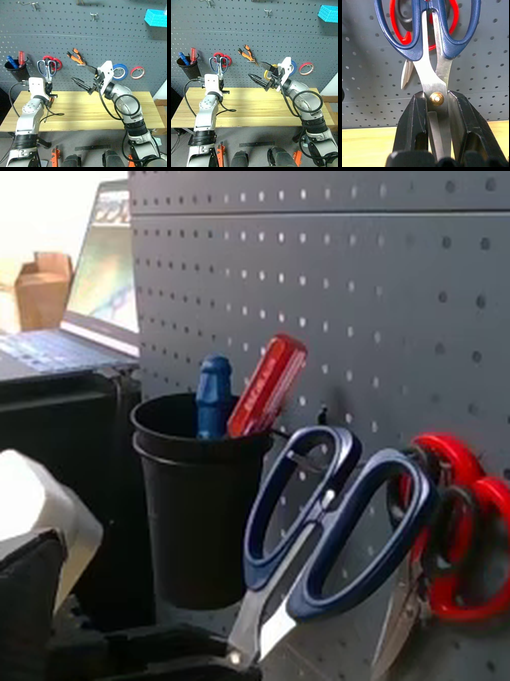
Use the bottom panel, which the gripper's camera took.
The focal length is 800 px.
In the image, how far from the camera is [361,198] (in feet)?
1.33

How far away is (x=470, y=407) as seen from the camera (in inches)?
14.12

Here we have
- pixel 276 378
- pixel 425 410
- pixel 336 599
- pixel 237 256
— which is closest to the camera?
pixel 336 599

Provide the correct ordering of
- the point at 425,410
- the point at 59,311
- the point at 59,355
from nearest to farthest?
the point at 425,410
the point at 59,355
the point at 59,311

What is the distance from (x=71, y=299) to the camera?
112.3 centimetres

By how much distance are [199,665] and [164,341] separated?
41.1 centimetres

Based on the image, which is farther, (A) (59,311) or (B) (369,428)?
(A) (59,311)

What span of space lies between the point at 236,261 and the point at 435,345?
20.2cm

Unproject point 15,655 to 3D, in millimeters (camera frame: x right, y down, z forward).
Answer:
(-26, 25, 85)

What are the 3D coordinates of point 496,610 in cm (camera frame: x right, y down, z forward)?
(10.8, 8.3, 35.3)

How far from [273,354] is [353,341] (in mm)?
45

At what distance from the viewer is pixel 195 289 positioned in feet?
1.97

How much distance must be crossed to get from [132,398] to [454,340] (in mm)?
545

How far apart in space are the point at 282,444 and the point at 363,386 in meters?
0.09

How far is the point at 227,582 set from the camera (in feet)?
1.59

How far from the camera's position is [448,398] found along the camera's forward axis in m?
0.37

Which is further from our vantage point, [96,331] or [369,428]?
[96,331]

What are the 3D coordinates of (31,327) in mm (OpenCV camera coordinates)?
(-356, -155, 1281)

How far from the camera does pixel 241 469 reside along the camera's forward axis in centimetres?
45.4

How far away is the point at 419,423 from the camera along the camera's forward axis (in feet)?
1.28

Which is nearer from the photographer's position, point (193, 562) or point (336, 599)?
point (336, 599)

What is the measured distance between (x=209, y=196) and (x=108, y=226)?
53.9 cm

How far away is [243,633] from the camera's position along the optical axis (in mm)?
319
